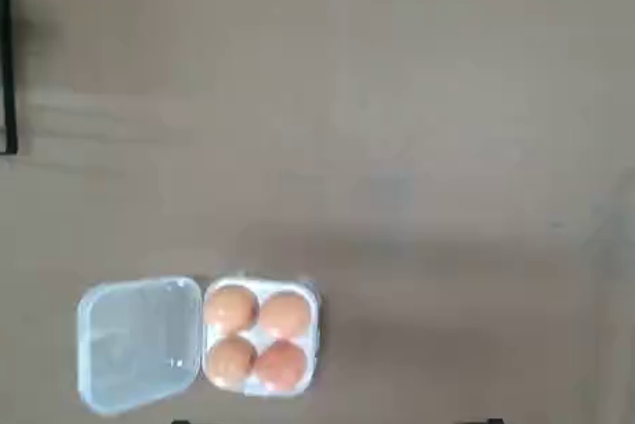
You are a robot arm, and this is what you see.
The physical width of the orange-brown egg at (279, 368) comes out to 4.2 cm.
